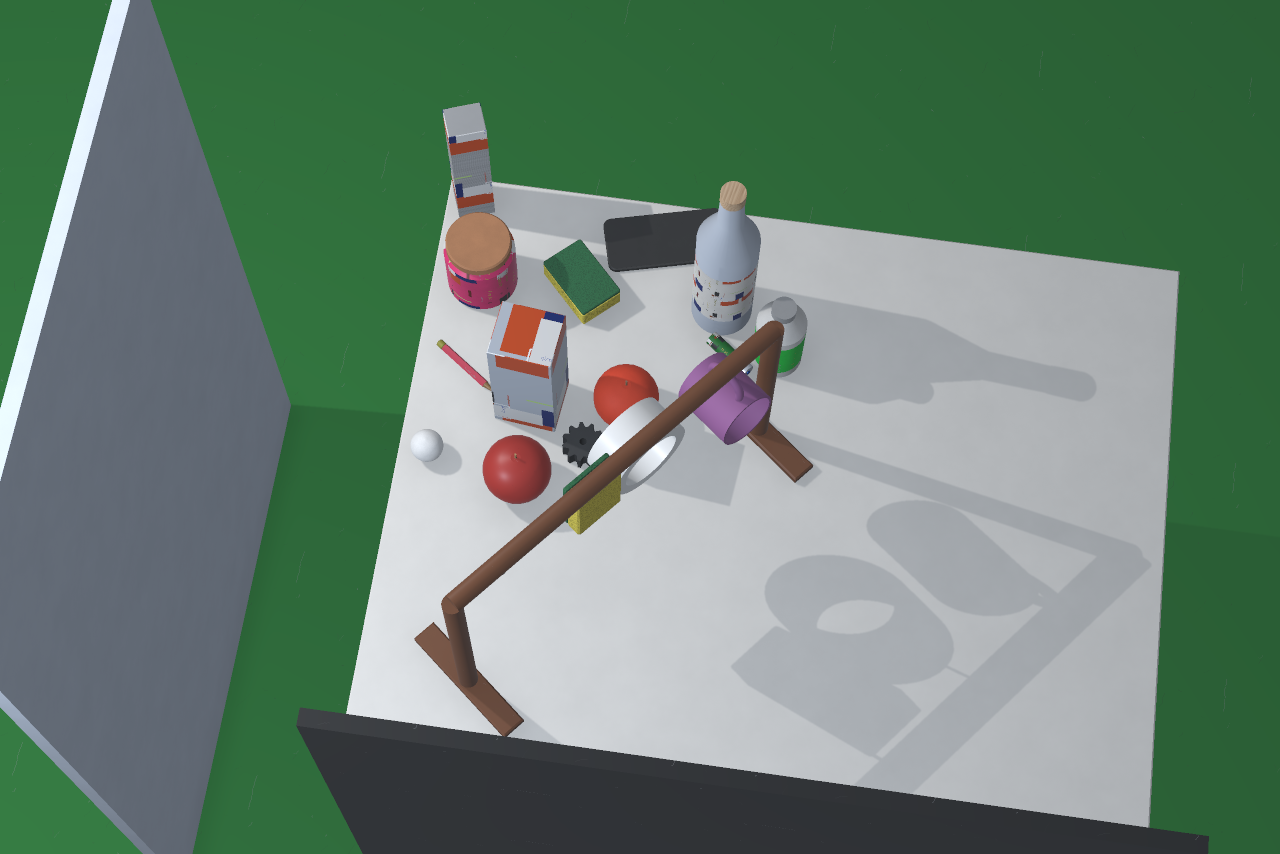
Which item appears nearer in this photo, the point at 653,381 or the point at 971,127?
the point at 653,381

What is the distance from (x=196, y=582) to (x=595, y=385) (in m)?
0.818

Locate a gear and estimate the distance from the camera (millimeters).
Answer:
(579, 443), 2671 millimeters

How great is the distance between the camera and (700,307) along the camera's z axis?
270.8cm

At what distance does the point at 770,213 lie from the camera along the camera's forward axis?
3.826 m

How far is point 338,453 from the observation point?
364.7cm

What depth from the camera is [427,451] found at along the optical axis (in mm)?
2653

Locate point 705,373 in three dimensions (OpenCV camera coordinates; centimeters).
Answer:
(7.3, -6.0, 246.6)

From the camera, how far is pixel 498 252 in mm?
2674

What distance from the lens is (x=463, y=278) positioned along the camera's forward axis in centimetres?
268.5

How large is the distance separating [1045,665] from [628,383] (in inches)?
23.41

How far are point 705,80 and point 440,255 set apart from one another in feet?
4.129

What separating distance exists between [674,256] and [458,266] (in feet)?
0.943

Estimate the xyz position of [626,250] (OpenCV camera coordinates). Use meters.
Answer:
(-0.017, -0.223, 2.788)

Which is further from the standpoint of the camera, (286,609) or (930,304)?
(286,609)

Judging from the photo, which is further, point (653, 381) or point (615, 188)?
point (615, 188)

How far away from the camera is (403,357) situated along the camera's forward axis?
3715mm

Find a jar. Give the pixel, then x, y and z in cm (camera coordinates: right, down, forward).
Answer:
[480,260], at (-19.3, -20.1, 267.0)

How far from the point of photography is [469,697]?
2.561m
